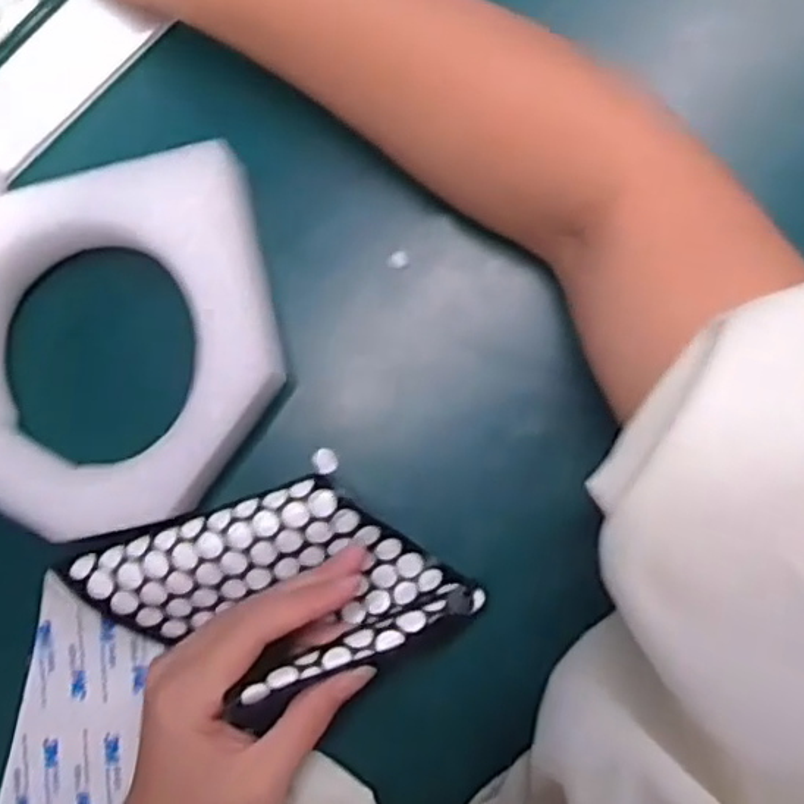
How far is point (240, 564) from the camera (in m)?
0.307
